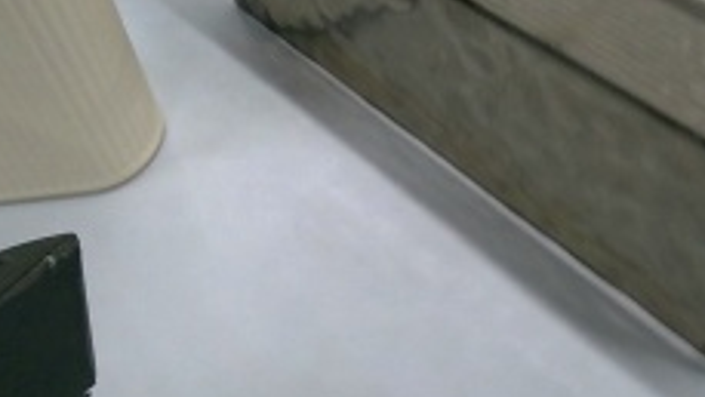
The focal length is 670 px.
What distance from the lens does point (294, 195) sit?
251mm

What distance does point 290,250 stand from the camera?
9.34 inches

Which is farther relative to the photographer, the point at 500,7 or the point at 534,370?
the point at 500,7

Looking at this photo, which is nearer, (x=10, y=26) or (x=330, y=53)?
(x=10, y=26)

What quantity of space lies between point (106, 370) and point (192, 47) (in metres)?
0.150

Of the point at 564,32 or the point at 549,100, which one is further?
the point at 564,32

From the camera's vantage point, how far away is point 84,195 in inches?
10.13

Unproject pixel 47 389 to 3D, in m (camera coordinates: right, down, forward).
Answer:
(-0.036, 0.023, 0.078)

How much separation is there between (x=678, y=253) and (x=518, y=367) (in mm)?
59

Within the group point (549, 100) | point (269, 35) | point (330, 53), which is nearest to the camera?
point (549, 100)

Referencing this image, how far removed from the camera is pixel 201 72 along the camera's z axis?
291 millimetres

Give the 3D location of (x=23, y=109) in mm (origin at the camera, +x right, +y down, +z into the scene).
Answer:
(-107, -29, 218)

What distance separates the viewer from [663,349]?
0.209 metres

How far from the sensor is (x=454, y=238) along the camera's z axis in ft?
0.775

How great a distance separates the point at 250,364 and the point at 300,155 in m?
0.086

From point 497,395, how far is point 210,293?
3.95 inches

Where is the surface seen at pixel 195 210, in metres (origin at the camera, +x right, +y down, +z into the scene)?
(-0.058, 0.005, 0.250)

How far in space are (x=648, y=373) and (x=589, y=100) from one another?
90 mm

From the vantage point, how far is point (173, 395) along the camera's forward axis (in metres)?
0.210

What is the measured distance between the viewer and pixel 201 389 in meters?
0.210

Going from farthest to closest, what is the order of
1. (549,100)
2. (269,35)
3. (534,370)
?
(269,35) > (534,370) > (549,100)

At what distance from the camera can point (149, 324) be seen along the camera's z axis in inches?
8.82

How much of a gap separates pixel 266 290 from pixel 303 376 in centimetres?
3.4
